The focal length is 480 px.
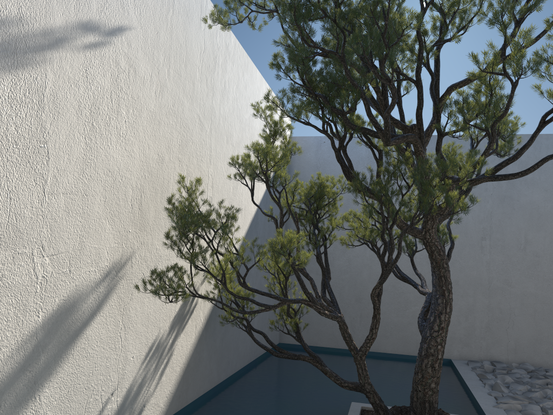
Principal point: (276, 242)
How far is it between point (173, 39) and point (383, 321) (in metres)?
4.26

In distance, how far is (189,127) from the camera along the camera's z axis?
331 centimetres

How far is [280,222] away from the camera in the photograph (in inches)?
113

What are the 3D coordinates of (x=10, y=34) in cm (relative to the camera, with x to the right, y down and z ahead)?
(-98, -77, 177)

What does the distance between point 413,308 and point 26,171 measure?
499 cm

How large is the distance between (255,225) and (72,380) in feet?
9.85

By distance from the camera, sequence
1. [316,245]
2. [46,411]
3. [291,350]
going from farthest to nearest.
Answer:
[291,350] → [316,245] → [46,411]

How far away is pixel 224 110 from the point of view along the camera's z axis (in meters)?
3.97

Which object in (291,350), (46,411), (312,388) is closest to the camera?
(46,411)

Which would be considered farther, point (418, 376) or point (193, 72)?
point (193, 72)

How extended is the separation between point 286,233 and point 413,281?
122 centimetres

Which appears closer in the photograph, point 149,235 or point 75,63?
point 75,63

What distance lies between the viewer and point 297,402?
386 centimetres

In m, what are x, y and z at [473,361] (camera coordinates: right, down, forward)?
(2.29, 1.38, 5.54)

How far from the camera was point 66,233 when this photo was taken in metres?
2.12

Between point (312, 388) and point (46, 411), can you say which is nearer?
point (46, 411)

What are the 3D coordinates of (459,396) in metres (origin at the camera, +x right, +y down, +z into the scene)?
(1.64, 1.39, 4.28)

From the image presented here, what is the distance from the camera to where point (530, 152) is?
571cm

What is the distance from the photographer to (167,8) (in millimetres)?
2934

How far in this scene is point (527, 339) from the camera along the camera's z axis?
562 centimetres

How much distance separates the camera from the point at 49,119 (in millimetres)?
1983

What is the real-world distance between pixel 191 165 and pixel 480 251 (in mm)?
3957

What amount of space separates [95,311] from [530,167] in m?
2.25
